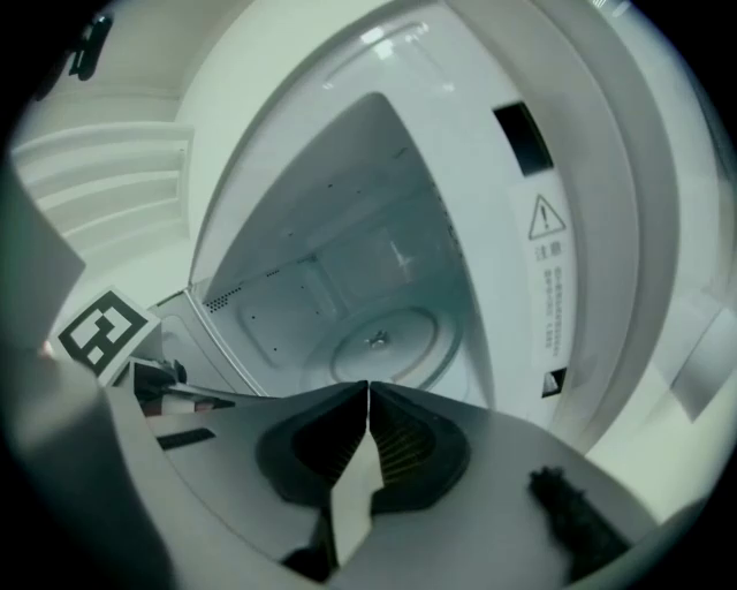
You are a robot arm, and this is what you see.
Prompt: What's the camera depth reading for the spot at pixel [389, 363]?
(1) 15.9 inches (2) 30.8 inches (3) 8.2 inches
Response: 3

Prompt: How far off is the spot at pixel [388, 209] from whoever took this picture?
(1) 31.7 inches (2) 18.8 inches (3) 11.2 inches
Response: 3

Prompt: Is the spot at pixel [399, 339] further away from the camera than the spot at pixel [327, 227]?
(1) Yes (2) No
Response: 2

